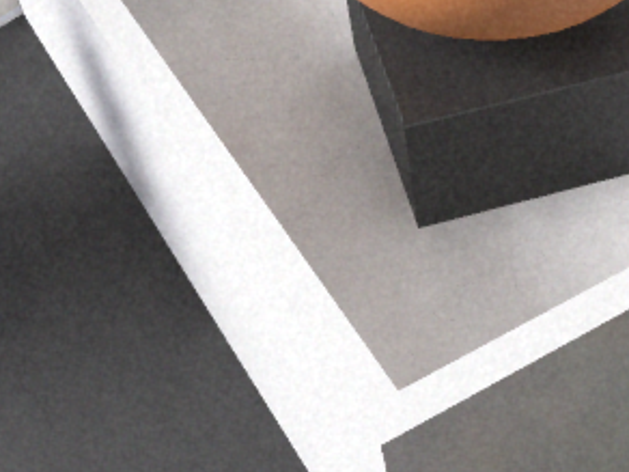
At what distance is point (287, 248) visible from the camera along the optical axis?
1.302 ft

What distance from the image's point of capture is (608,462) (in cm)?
41.5

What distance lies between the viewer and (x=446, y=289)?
529 millimetres

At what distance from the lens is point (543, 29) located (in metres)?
0.49

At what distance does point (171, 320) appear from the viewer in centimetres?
54.4

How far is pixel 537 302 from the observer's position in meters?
0.52
